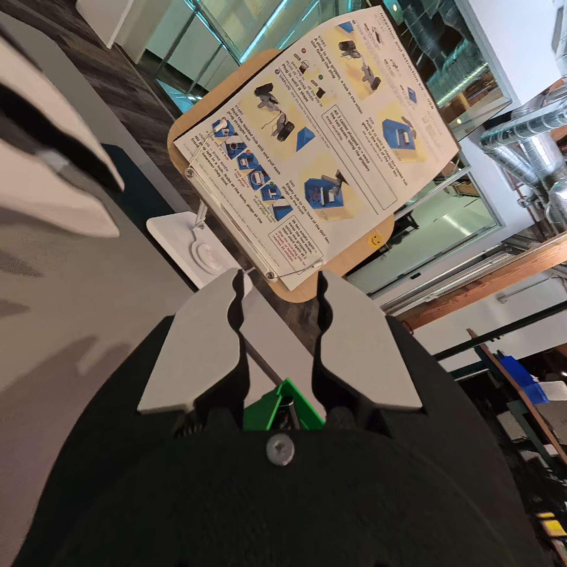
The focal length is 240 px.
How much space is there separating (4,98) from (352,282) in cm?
505.6

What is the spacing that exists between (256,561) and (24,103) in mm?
178

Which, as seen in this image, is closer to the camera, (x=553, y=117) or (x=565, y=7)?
(x=565, y=7)

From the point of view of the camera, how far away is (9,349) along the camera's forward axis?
213 millimetres

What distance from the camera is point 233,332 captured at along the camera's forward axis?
0.279 ft

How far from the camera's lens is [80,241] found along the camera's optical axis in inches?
12.36

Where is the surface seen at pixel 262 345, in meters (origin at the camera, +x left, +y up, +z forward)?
(0.044, -0.128, 0.494)

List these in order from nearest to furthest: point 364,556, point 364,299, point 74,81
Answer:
point 364,556 < point 364,299 < point 74,81

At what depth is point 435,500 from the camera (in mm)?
43

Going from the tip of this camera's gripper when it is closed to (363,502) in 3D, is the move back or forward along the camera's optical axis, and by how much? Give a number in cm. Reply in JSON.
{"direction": "back", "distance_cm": 10.2}

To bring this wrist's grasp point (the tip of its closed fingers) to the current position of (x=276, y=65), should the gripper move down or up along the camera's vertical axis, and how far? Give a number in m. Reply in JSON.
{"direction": "up", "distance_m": 0.307}

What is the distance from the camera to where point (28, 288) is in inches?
9.68

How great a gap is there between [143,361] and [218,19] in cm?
507.6

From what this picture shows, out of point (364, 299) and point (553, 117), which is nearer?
point (364, 299)

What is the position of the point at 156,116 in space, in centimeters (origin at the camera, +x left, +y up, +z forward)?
(123.5, 162.3, 231.6)

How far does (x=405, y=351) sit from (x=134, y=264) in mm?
389

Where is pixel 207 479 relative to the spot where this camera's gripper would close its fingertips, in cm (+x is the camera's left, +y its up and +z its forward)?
(1.3, -4.4, -9.9)

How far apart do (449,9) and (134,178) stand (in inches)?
146.19

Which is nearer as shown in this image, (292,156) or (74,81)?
(292,156)

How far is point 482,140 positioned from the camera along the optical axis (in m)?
2.65

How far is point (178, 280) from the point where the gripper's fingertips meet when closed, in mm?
321

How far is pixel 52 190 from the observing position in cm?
10.0

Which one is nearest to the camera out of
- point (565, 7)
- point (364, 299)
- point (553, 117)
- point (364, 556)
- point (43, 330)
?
point (364, 556)

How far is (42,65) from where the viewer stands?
42.6cm

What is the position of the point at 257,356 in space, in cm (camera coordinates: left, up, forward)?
(5.1, -14.4, 46.6)

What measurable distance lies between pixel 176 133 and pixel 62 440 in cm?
38.9

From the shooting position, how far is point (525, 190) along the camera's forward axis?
312.8cm
